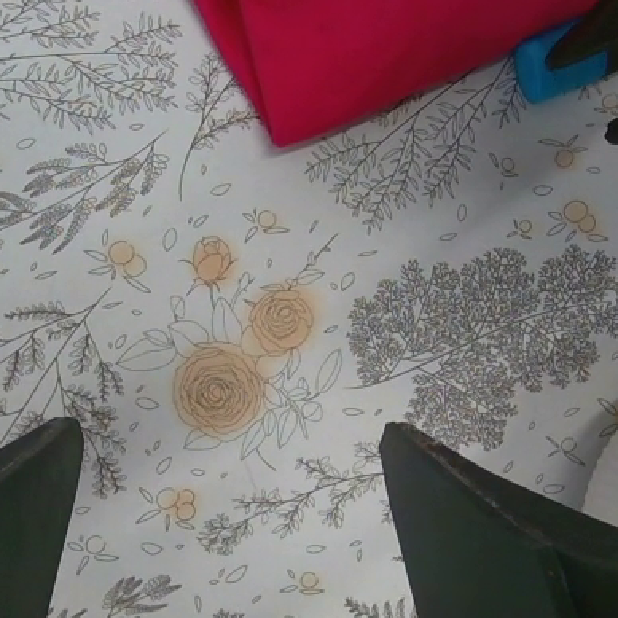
> Turned upside down, would this picture show the blue-capped marker at <540, 83> on the gripper's left?
yes
> Suppose the picture is rotated 270 degrees clockwise. Is the blue-capped marker at <540, 83> then in the bottom or top half?
top
